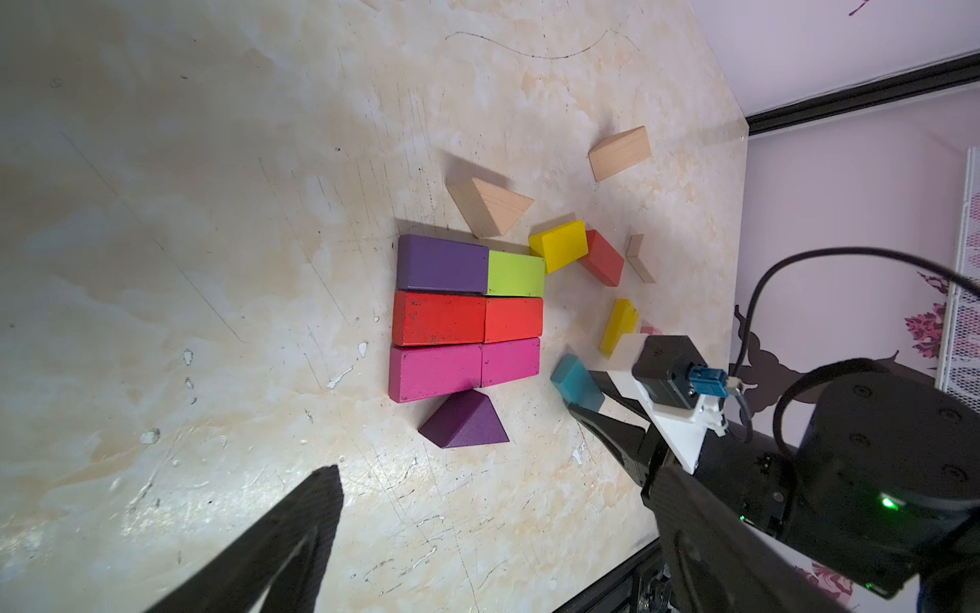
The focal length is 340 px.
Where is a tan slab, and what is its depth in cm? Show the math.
Pixel: (639, 265)
Opposite edges: (632, 235), (643, 281)
Span in pixels = √((643 − 632)² + (281 − 235)²) = 47 px
Real span ≈ 5.6 cm
Distance = focal length × real span / span in pixels = 340 × 5.6 / 47 = 40.5 cm
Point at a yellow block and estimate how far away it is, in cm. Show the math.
Pixel: (559, 244)
Opposite edges: (553, 228), (568, 264)
Span in pixels = √((568 − 553)² + (264 − 228)²) = 39 px
Real span ≈ 3.2 cm
Distance = focal length × real span / span in pixels = 340 × 3.2 / 39 = 27.9 cm
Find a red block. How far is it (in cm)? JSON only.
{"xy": [603, 258], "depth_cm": 33.1}
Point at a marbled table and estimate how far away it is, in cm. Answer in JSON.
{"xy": [213, 265], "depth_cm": 15.0}
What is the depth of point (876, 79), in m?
0.616
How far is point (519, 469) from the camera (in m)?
0.286
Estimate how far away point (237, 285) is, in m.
0.156
